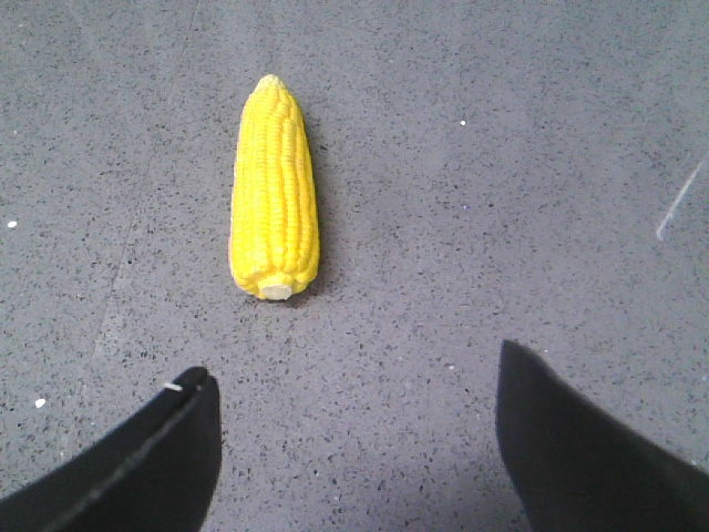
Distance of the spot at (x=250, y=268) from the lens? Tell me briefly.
The spot at (x=250, y=268) sits 11.6 inches from the camera.
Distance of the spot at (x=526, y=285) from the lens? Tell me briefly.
The spot at (x=526, y=285) sits 12.9 inches from the camera.
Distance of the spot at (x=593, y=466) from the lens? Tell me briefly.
The spot at (x=593, y=466) sits 3.0 inches from the camera.
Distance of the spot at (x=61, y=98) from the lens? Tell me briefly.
The spot at (x=61, y=98) sits 17.0 inches from the camera.
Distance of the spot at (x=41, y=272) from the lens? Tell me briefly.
The spot at (x=41, y=272) sits 13.4 inches from the camera.
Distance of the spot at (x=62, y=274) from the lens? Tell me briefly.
The spot at (x=62, y=274) sits 13.3 inches from the camera.
